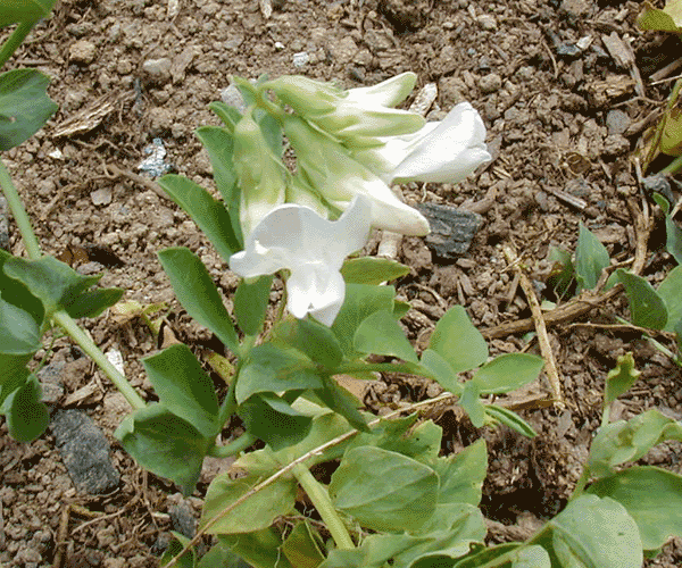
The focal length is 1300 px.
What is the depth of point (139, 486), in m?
0.379
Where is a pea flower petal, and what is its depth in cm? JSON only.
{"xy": [306, 255], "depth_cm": 28.5}
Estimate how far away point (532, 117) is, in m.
0.451
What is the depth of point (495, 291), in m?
0.418
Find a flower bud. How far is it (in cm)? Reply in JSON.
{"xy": [256, 173], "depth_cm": 29.3}
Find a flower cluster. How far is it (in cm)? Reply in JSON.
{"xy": [339, 180], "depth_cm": 30.0}
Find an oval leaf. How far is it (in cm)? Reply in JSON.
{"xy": [384, 490], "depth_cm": 30.6}
